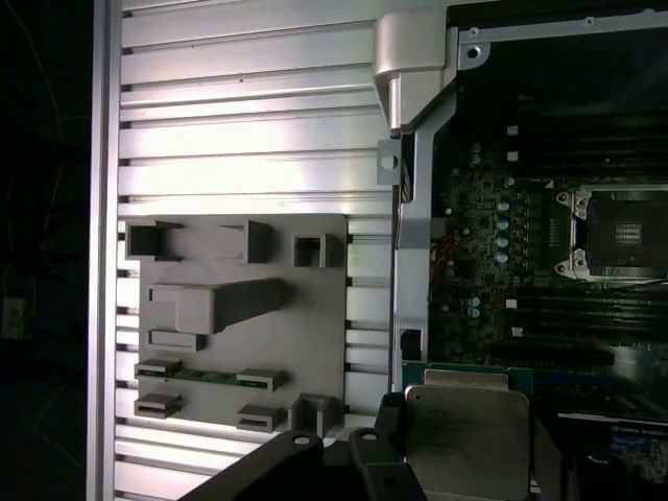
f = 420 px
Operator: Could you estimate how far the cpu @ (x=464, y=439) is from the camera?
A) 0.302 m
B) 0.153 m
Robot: B)
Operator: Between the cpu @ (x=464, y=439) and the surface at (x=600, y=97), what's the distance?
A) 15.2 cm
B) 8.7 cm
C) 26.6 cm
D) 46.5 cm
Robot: C)
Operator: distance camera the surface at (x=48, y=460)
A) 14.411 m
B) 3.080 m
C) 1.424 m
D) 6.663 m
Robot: C)
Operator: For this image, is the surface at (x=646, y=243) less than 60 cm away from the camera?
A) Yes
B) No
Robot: A)
